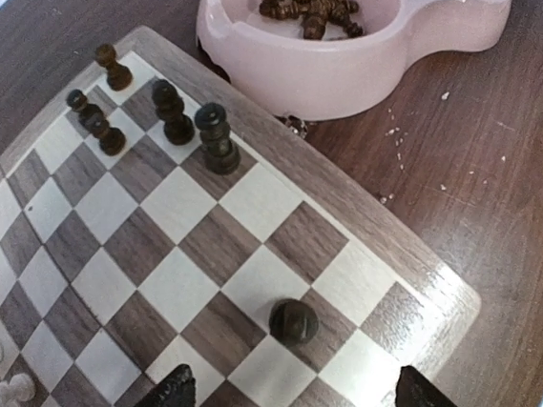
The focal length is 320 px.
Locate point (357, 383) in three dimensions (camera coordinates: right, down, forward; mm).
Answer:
(40, 85, 132)

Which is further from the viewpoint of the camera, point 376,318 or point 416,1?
point 416,1

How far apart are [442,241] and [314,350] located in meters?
0.104

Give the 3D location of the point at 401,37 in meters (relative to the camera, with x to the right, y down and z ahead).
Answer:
(0.078, -0.103, 0.169)

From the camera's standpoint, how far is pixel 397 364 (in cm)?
13.4

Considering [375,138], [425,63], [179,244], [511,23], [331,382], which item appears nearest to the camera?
[331,382]

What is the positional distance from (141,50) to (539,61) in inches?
14.38

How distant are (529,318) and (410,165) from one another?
0.449 ft

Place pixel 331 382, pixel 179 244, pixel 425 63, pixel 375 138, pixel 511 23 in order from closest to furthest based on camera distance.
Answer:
pixel 331 382 → pixel 179 244 → pixel 375 138 → pixel 425 63 → pixel 511 23

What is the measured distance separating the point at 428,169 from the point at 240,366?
16.2 cm

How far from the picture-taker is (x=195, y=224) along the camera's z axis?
15.6cm

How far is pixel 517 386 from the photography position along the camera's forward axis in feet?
0.475

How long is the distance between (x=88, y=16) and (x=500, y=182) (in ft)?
1.254

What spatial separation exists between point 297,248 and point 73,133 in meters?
0.153

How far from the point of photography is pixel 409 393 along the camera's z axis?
7.6 cm

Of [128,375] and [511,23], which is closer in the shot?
[128,375]

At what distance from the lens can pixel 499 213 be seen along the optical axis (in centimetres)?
18.1

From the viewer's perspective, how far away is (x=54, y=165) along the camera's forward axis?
167mm

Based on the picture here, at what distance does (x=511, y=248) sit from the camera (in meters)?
0.173

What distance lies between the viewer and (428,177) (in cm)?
18.8

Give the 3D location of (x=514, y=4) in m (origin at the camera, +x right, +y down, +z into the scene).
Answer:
(0.284, -0.246, 0.256)

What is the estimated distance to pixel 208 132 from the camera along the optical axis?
0.125 m

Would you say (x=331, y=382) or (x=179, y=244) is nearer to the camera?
(x=331, y=382)
